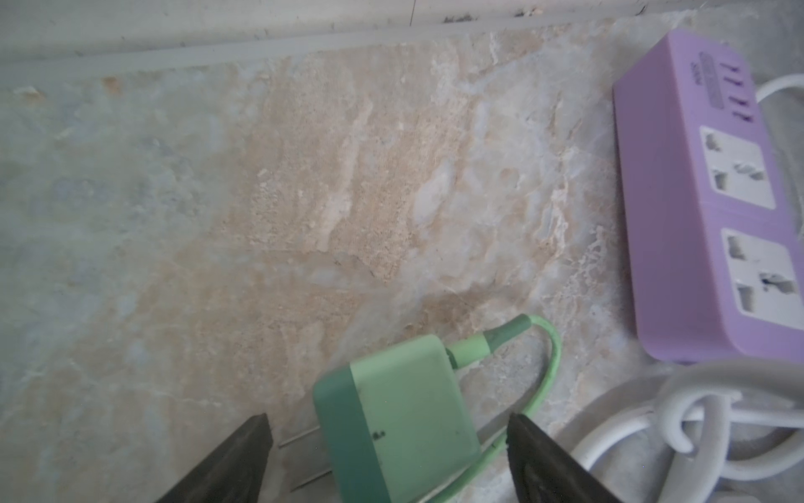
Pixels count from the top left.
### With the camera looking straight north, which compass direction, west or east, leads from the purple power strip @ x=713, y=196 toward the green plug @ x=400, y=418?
west

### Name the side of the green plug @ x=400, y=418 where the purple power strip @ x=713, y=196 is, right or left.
right

